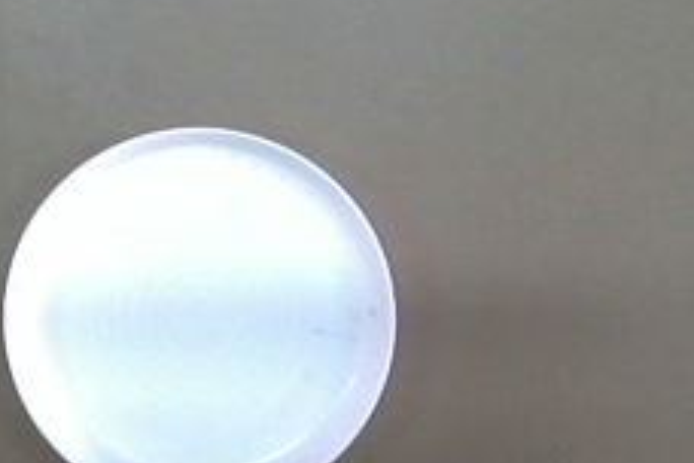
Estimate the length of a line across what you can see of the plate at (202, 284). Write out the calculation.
Real size ≈ 18.5 cm
Opposite edges: (4, 319), (394, 319)
Apparent size = 394 - 4 = 390 px
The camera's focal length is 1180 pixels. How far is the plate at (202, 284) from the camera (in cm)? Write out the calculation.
Depth = focal length * real size / apparent size = 1180 * 18.5 / 390 = 56.0 cm
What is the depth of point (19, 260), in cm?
54.9
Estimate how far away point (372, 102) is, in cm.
54.9
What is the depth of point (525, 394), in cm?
58.6
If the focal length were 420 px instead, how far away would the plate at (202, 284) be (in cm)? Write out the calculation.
Depth = focal length * real size / apparent size = 420 * 18.5 / 390 = 19.9 cm
